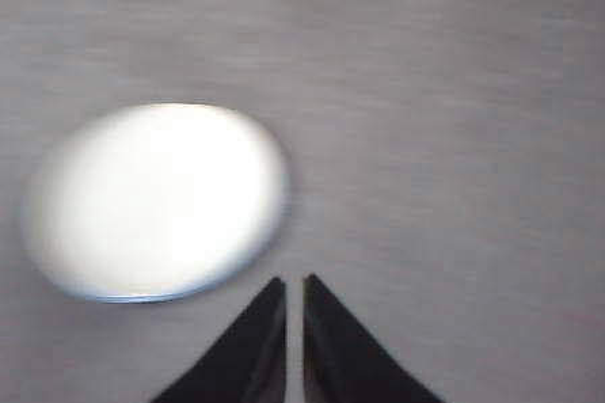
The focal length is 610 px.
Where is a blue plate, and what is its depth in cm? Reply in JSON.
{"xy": [139, 296], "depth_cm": 50.4}
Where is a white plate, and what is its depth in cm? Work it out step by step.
Position in the image: (156, 200)
Endpoints: (23, 202), (286, 202)
Apparent span = 286 - 23 = 263 px
Physical span ≈ 25.5 cm
Distance = focal length × physical span / apparent span = 610 × 25.5 / 263 = 59.1 cm
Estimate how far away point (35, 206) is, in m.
0.588
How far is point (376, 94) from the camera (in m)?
0.634
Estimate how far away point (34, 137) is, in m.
0.642
